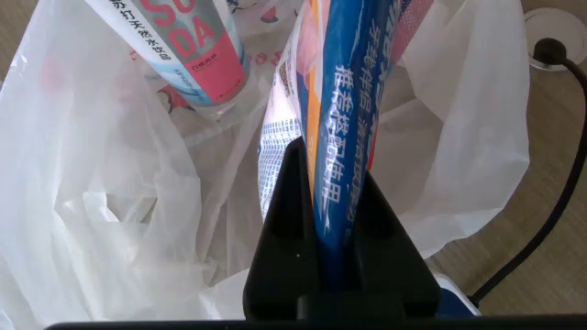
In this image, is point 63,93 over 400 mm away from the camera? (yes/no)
no

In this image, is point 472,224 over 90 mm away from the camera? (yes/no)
yes

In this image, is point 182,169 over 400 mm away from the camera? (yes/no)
no

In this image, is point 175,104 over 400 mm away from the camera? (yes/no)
no

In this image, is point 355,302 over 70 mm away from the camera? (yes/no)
no

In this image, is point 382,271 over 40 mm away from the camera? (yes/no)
yes

